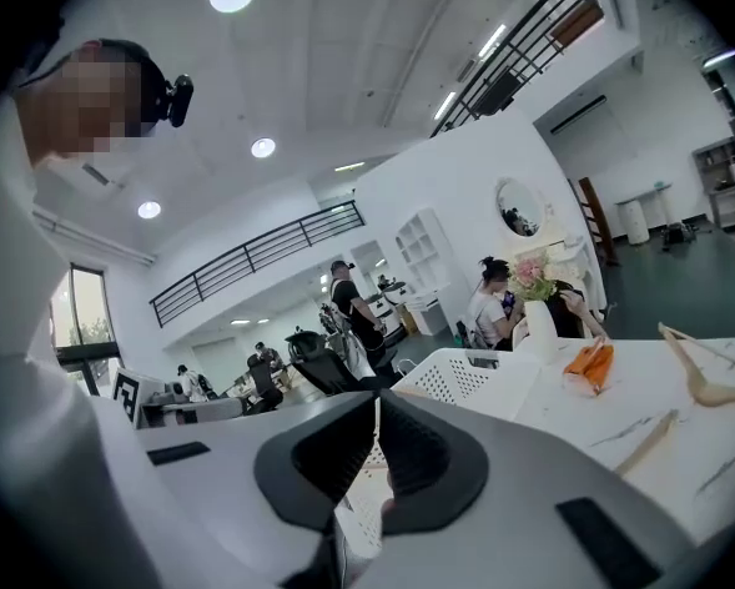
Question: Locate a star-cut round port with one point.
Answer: No star-cut round port in view, so I can't say.

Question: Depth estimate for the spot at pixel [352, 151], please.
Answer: 4.93 m.

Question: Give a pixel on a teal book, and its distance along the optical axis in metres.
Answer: This photo doesn't show any teal book.

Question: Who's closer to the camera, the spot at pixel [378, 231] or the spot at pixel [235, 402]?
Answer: That's the spot at pixel [235, 402].

